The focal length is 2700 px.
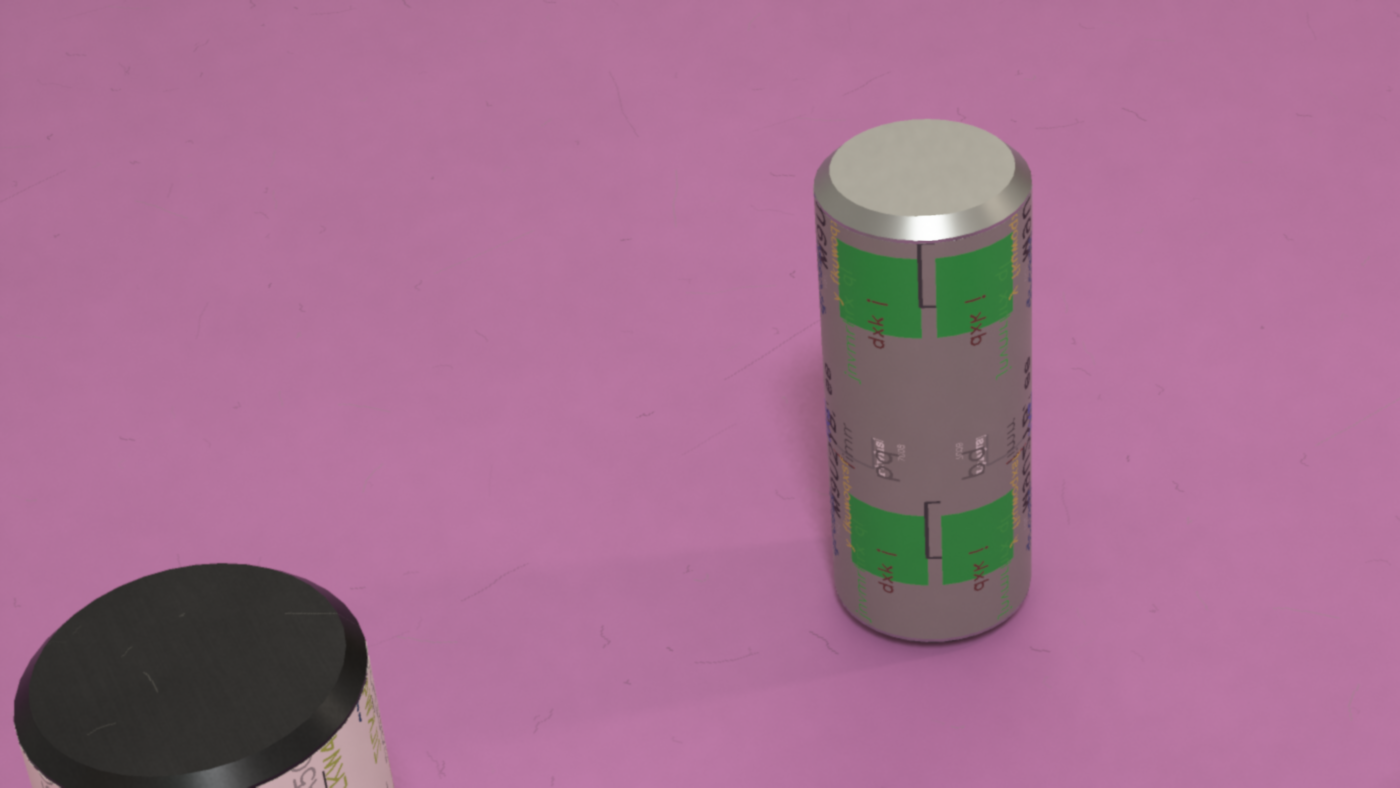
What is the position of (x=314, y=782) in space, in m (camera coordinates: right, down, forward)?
(-0.078, 0.079, 0.549)

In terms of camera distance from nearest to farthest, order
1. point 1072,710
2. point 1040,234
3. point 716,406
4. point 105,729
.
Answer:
point 105,729
point 1072,710
point 716,406
point 1040,234

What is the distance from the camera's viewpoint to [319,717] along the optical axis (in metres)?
0.548

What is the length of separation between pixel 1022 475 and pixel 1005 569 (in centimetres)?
2.7

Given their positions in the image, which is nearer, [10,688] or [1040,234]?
[10,688]

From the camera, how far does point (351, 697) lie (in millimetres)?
556

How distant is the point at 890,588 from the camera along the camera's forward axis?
703 millimetres

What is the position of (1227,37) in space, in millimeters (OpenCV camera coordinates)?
(188, -127, 965)

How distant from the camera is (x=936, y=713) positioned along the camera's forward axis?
69.4 centimetres

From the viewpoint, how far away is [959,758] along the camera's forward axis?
68.1cm

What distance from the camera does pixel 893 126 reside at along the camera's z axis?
0.671 m

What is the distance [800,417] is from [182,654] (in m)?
0.277

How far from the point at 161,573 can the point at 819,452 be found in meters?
0.251

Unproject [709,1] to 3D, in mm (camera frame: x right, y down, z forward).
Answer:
(4, -147, 1014)

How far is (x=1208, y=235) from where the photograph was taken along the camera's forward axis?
0.863 m

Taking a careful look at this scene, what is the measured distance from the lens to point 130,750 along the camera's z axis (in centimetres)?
54.3

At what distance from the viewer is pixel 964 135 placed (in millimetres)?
665

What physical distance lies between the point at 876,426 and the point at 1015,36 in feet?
1.115

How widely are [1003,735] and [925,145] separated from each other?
0.496ft

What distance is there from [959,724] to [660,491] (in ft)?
0.424

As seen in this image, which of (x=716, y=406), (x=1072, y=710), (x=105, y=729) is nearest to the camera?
(x=105, y=729)

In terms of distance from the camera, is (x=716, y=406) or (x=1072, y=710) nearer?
(x=1072, y=710)

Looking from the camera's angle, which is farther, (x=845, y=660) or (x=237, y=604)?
(x=845, y=660)
